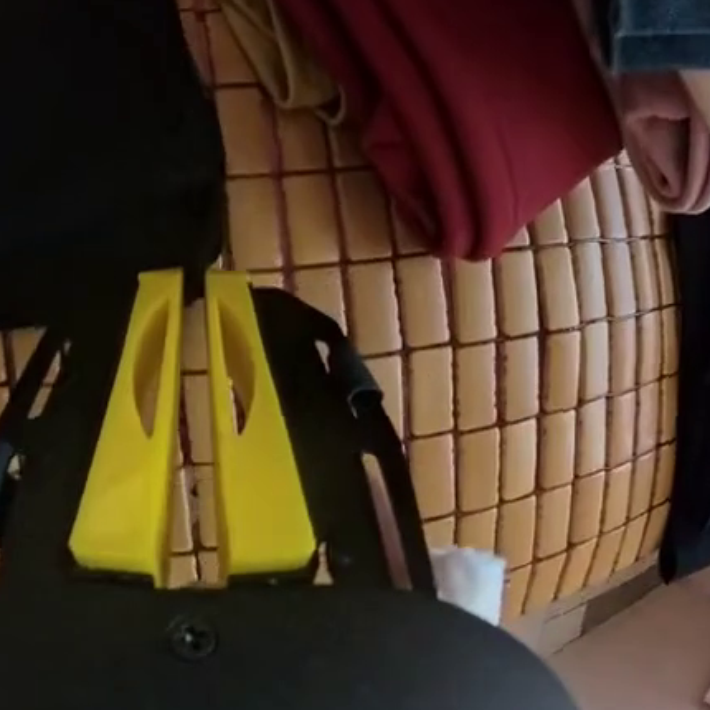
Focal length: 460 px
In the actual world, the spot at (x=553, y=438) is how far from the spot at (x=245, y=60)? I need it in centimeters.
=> 24.9
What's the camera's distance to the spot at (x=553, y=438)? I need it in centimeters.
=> 25.3
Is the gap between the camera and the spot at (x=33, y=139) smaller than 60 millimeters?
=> no
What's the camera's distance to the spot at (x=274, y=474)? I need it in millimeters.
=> 73
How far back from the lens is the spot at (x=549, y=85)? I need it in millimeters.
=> 159
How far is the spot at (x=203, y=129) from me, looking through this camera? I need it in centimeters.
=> 17.7
